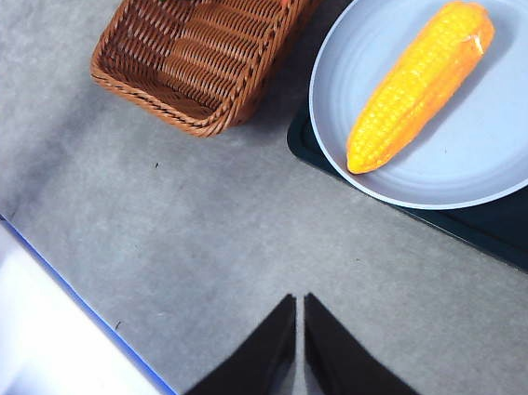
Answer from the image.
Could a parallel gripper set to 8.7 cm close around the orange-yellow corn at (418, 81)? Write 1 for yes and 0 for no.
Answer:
1
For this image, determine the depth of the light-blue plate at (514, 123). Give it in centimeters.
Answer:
28.9 cm
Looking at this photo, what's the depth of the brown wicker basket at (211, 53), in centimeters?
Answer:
41.4 cm
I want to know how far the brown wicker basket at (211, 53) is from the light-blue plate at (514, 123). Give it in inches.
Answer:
11.0 in
